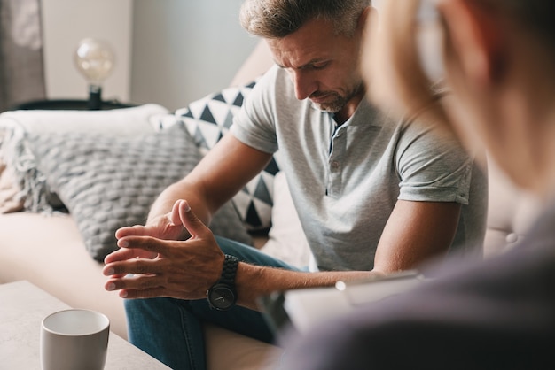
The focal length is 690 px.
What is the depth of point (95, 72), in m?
2.656
